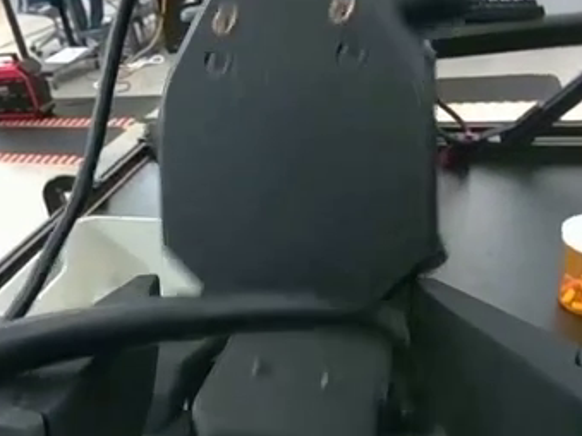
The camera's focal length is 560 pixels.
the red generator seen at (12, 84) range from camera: 3408 mm
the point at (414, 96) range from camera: 108 mm
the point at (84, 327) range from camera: 70 mm
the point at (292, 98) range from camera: 112 mm
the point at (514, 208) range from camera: 594 mm
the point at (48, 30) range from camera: 4059 mm
